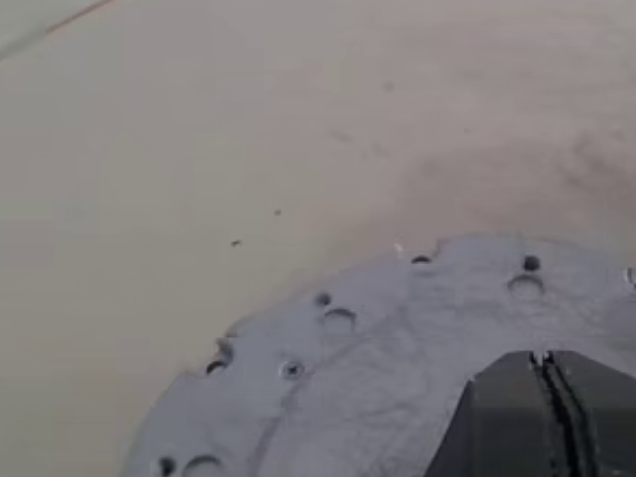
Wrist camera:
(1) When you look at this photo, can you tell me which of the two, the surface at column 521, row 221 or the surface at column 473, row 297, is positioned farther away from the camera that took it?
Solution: the surface at column 521, row 221
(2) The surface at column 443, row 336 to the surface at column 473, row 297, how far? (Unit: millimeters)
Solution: 8 mm
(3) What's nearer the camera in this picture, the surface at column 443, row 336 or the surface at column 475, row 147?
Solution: the surface at column 443, row 336
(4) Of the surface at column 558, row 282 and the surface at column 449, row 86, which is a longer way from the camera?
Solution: the surface at column 449, row 86
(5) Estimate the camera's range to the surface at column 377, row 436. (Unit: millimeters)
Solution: 105 mm
